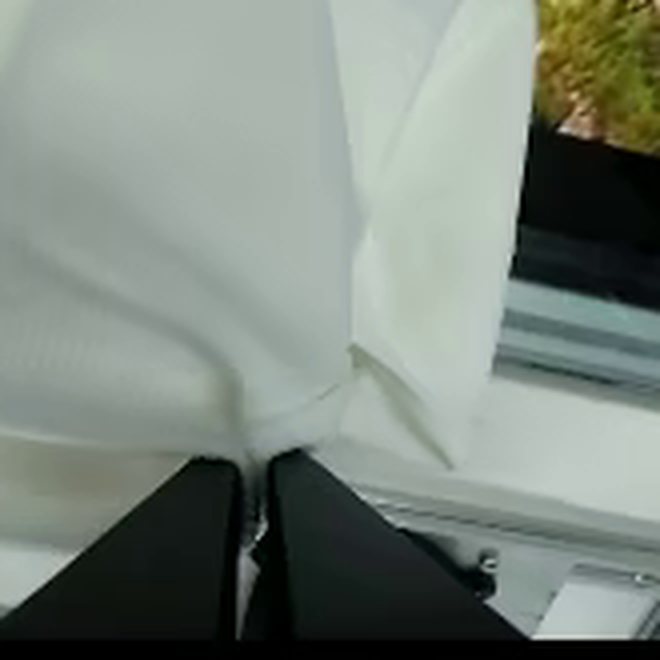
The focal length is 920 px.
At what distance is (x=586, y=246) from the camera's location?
1.230 feet

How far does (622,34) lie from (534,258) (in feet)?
0.286

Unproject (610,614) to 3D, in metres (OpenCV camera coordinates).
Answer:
(0.144, 0.147, 0.486)

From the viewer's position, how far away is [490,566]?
1.499 feet

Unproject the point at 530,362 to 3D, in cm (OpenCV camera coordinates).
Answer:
(8.4, 1.4, 39.8)

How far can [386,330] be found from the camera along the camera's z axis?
0.366 m

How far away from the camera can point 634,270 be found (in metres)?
0.383

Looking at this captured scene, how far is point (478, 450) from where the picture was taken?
42.0 centimetres

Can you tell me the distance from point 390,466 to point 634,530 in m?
0.126

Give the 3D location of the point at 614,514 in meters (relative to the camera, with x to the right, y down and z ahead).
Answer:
(0.134, 0.087, 0.446)

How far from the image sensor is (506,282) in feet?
1.180

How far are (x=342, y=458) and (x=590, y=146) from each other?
168mm

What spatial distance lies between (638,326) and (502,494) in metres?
0.100

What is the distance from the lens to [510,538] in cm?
44.6

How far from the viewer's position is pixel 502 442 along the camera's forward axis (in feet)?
1.374

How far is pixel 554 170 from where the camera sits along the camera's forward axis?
0.359 m

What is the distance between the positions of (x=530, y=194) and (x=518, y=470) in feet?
0.438

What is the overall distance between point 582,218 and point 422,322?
0.074 metres
